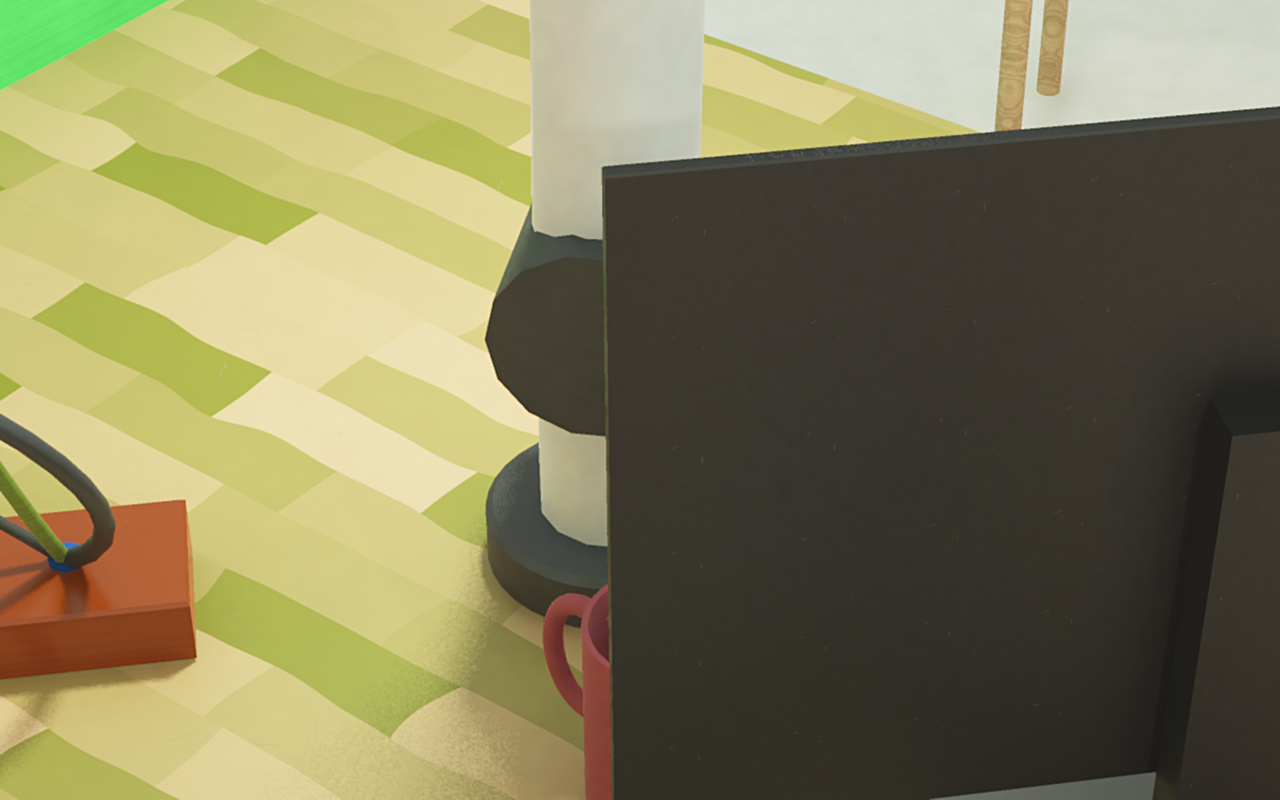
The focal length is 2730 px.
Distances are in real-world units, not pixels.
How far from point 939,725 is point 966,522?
0.358 feet

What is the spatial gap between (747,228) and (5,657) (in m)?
0.54

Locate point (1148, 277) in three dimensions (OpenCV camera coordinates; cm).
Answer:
(19.1, -4.6, 102.8)

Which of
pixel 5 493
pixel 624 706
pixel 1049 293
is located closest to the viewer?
pixel 1049 293

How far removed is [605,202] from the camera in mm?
970

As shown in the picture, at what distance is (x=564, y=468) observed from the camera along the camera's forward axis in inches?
53.74

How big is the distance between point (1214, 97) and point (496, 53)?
5.143ft

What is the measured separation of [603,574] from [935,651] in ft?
0.92

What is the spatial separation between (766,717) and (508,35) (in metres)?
0.86

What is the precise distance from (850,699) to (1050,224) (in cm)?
23.6

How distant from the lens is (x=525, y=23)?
190.0cm

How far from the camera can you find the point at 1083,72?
10.737ft

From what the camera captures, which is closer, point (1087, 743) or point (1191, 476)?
point (1191, 476)

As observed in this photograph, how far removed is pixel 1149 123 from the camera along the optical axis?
3.252ft

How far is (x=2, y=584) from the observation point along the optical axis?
53.43 inches

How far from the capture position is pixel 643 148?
1.25m

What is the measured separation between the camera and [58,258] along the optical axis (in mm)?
1663

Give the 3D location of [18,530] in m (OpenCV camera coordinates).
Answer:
(-0.308, 0.065, 1.354)

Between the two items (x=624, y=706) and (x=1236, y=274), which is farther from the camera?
(x=624, y=706)

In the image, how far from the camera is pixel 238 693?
134.7 centimetres

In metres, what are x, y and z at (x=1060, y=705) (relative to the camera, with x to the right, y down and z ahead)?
(0.178, 0.129, 1.154)

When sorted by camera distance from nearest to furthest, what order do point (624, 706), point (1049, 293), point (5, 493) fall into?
point (1049, 293)
point (624, 706)
point (5, 493)
